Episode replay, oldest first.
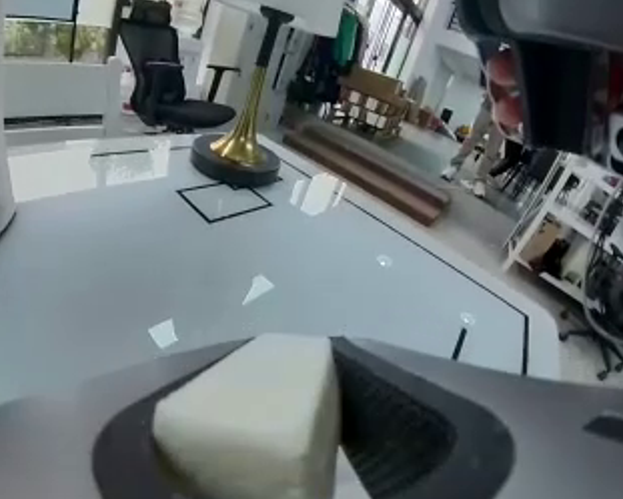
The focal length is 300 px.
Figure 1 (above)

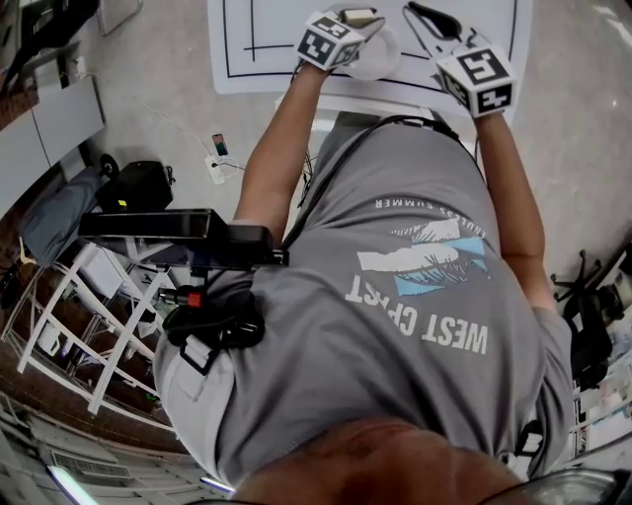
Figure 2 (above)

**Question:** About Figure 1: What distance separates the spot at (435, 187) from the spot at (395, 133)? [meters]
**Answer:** Estimated: 2.08 m.

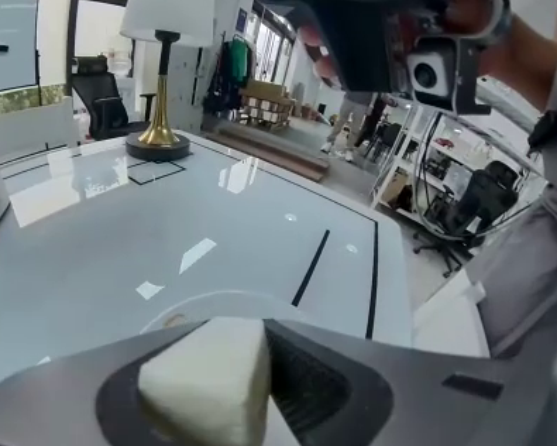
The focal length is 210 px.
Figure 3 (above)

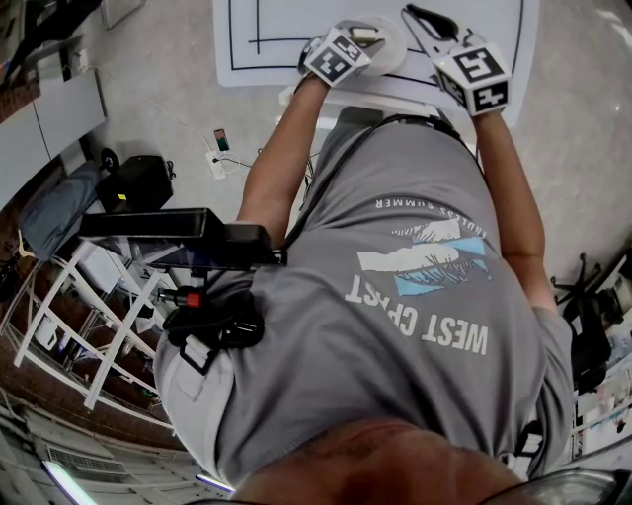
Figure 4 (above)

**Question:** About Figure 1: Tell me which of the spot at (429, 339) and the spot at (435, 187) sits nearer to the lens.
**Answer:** The spot at (429, 339) sits closer.

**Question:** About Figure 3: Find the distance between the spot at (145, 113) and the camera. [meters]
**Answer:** 1.71 m from the camera.

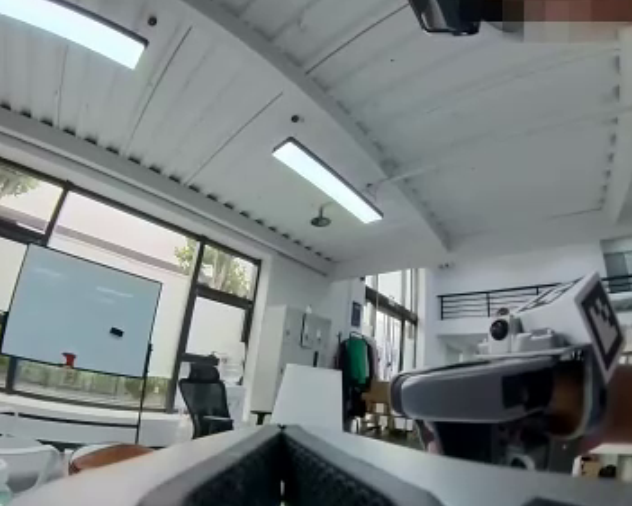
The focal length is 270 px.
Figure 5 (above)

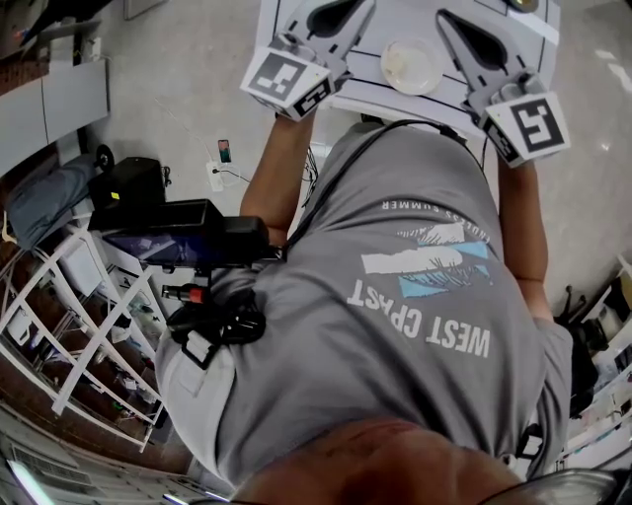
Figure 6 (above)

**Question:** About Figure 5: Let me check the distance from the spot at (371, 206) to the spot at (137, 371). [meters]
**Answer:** ~2.59 m

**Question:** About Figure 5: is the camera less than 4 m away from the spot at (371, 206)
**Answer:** yes

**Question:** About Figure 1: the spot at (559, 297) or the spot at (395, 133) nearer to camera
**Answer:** Pretty sure it's the spot at (559, 297).

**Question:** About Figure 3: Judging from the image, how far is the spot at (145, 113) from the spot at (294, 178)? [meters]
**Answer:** They're about 2.10 m apart.

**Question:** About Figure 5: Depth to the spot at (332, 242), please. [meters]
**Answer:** Roughly 4.15 m.

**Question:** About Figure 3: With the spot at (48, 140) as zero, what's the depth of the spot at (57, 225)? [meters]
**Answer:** My estimate is -0.20 m.

